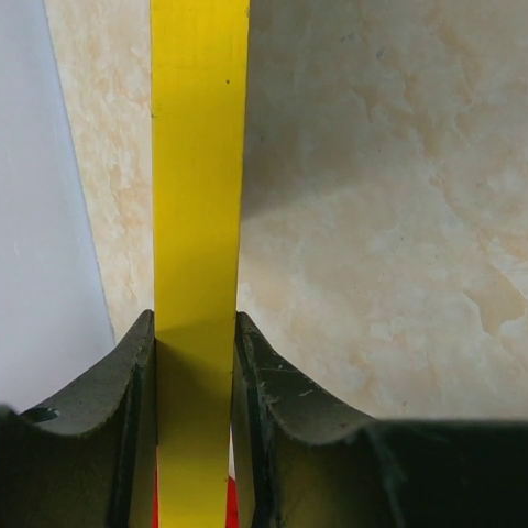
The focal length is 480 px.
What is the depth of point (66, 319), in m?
0.624
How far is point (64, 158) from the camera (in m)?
0.624
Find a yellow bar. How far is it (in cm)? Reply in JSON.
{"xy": [198, 26], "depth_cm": 10.1}
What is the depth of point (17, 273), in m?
0.584
